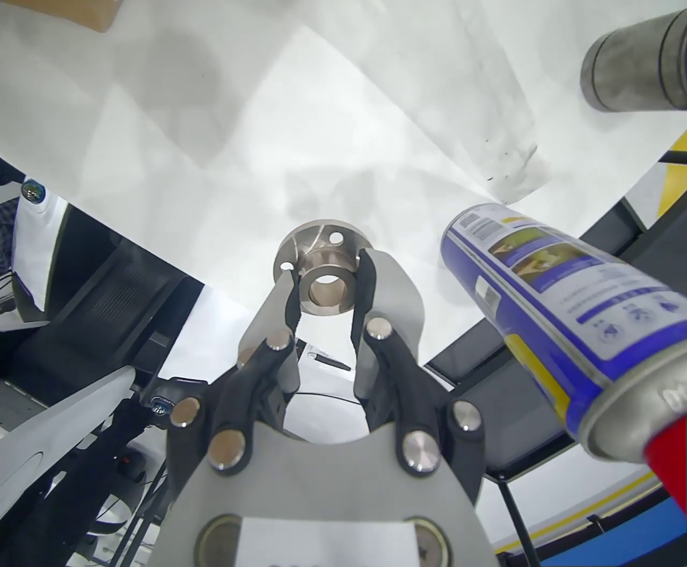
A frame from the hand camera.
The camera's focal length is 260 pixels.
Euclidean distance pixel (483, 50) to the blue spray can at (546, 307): 6.6 inches
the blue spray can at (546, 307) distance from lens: 4.1 inches
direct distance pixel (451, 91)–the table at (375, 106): 2.0 inches
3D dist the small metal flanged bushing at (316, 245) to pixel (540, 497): 99.5 inches
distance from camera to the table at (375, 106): 6.8 inches
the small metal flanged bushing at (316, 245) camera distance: 4.9 inches
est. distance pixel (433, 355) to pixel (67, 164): 15.3 inches
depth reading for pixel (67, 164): 7.9 inches
